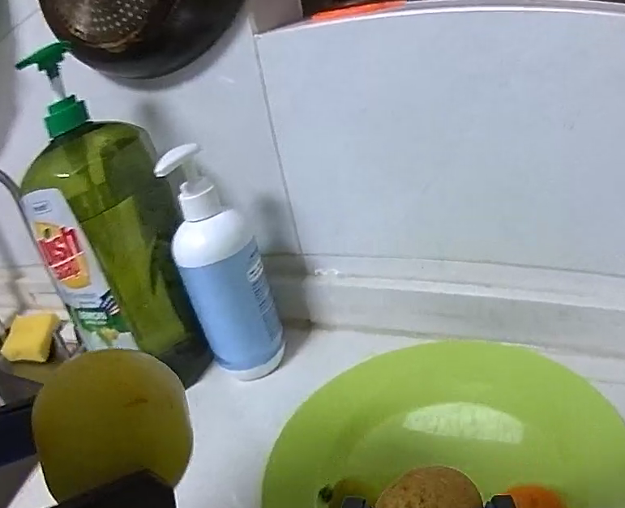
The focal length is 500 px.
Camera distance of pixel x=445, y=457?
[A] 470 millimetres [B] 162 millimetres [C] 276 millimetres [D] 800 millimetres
C
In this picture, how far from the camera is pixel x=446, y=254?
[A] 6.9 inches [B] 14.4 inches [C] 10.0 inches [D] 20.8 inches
B
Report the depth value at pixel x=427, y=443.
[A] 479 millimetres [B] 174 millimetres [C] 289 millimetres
C
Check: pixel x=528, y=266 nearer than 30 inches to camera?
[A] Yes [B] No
A
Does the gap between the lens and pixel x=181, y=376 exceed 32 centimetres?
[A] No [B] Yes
B
